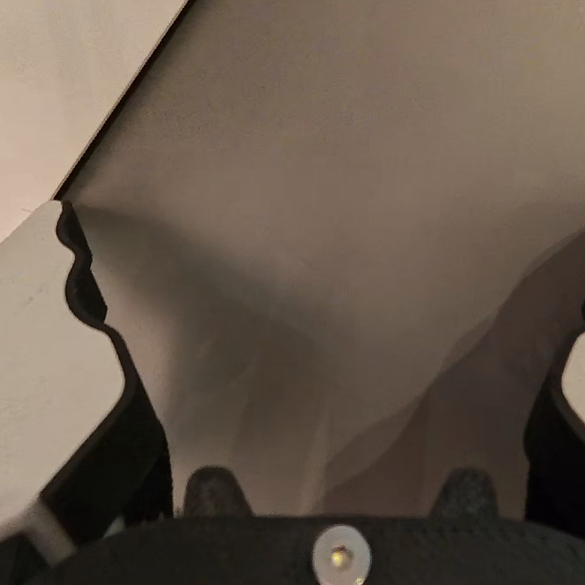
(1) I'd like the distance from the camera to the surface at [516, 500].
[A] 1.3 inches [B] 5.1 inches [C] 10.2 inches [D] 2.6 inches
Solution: B
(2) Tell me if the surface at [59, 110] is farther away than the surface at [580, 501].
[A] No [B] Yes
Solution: B
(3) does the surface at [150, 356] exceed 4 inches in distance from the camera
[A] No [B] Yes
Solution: B
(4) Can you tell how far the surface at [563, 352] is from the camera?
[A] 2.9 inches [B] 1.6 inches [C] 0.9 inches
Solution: A
